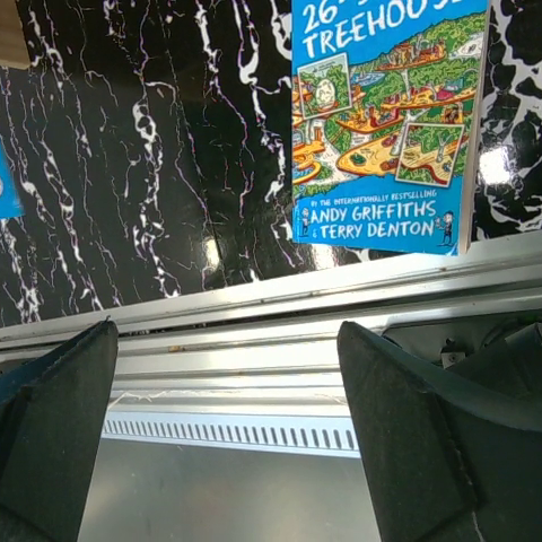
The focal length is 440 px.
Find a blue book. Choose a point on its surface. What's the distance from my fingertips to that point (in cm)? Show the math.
Where the fingertips would meet: pixel (226, 333), depth: about 14.9 cm
Blue book: pixel (388, 70), depth: about 29.5 cm
Ahead = object depth - fingertip depth = 29.5 - 14.9 = 14.6 cm
Right of the fingertips: about 10.8 cm
Down from the fingertips: about -15.7 cm
Straight-line distance = sqrt(ahead^2 + right^2 + down^2) = sqrt(14.6^2 + 10.8^2 + (-15.7)^2) = 24.0 cm
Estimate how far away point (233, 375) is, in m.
0.45
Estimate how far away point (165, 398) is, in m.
0.51
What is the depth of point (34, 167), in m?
0.56
